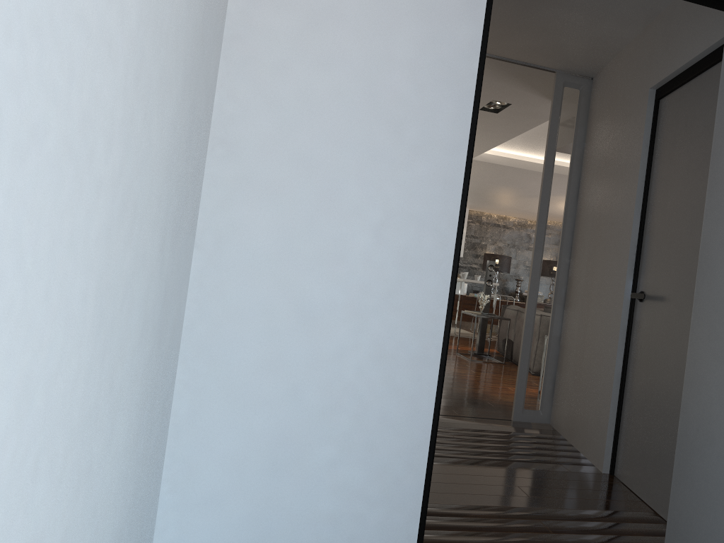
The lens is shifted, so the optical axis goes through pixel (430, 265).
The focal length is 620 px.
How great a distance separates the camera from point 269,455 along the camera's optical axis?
182cm

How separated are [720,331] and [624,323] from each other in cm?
133

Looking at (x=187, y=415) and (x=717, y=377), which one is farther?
(x=717, y=377)

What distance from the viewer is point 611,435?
11.0ft

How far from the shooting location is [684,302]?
2.79m

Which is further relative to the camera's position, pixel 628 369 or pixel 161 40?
pixel 628 369

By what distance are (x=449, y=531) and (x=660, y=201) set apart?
6.33ft

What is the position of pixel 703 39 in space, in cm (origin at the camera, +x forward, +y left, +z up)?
(282, -124, 103)

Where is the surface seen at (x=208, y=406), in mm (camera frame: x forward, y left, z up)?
(1780, 634, -405)

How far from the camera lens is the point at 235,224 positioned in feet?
5.88

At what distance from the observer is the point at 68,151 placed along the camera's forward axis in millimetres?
643

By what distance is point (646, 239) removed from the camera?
329 centimetres

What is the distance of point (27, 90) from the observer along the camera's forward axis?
52cm

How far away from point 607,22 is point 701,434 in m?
2.46

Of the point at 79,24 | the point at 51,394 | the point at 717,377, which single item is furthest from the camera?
the point at 717,377

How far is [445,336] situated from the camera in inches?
77.9

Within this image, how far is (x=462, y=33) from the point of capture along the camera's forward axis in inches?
77.0

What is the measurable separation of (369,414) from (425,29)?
47.2 inches

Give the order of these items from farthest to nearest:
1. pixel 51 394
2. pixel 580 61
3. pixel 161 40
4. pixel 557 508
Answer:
pixel 580 61, pixel 557 508, pixel 161 40, pixel 51 394

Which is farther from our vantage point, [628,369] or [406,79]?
[628,369]

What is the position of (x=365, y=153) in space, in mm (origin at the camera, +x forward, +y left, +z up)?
(1885, 195, 338)

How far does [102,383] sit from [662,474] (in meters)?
2.53

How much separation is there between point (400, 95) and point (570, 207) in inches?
109
